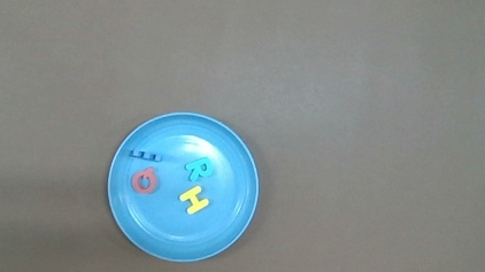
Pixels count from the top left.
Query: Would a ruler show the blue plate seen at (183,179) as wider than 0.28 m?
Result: No
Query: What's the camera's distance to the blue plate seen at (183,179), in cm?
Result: Somewhere near 60.1 cm.
